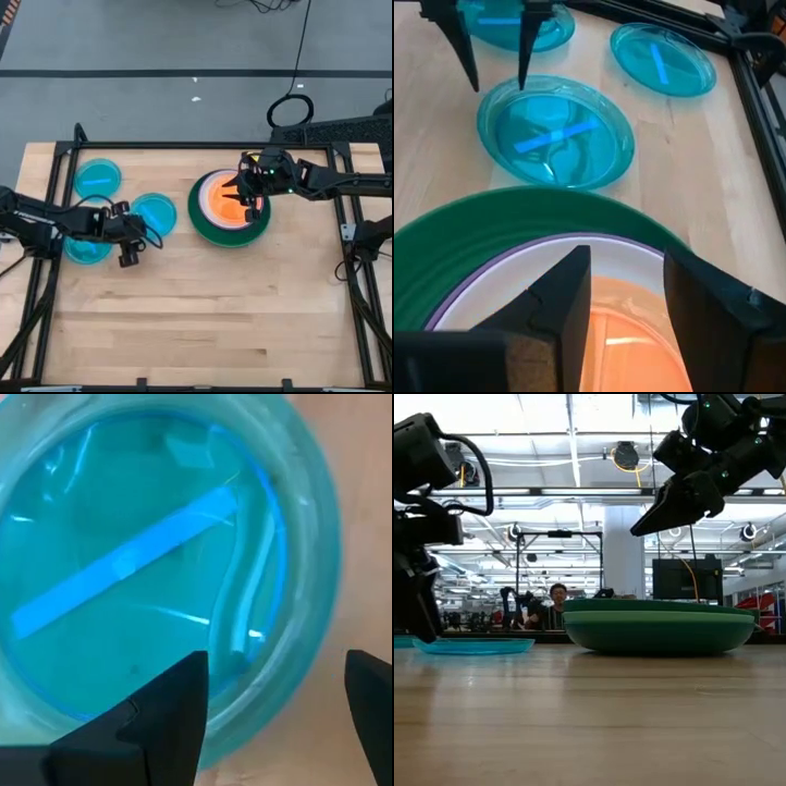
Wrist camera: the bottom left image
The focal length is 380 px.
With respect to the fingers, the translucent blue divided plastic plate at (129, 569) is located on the left.
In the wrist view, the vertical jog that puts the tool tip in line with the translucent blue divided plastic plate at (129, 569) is 2.2cm up.
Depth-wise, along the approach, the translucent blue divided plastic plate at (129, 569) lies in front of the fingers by 3.5cm.
